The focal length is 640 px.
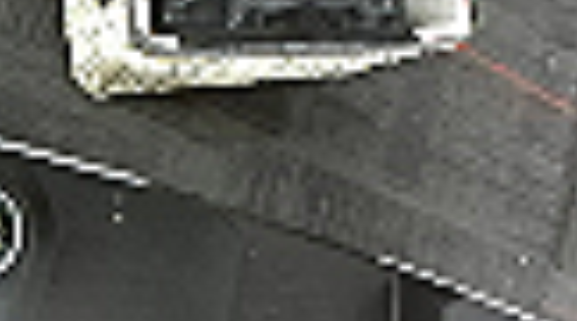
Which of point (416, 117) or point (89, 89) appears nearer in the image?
point (89, 89)

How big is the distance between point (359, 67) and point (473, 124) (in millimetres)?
269

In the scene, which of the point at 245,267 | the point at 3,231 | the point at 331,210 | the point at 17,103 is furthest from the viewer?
the point at 331,210

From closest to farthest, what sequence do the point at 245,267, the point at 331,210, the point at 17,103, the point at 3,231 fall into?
the point at 3,231
the point at 245,267
the point at 17,103
the point at 331,210

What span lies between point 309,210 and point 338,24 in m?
0.266

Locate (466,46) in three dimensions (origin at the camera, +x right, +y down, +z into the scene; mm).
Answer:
(250, -164, 974)

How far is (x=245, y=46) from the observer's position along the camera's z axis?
21.43 inches

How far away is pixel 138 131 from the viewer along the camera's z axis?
2.214 feet

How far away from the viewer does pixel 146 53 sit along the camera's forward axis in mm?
504

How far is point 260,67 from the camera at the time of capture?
2.085 feet

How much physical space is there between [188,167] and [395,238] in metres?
0.316

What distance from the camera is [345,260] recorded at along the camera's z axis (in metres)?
0.542

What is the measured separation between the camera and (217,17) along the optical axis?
0.538 meters

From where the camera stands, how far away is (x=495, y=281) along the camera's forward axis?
97.9 centimetres

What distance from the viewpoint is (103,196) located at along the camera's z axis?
1.246ft

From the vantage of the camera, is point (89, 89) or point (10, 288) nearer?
point (10, 288)

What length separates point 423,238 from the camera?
907 mm

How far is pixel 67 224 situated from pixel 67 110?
0.978 feet

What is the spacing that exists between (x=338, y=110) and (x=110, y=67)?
1.171 ft

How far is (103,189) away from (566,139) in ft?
2.919

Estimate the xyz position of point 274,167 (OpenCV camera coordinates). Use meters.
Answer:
(-0.018, 0.009, 0.774)

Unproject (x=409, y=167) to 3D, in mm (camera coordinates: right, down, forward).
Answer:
(159, 10, 900)

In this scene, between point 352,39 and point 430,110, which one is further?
point 430,110
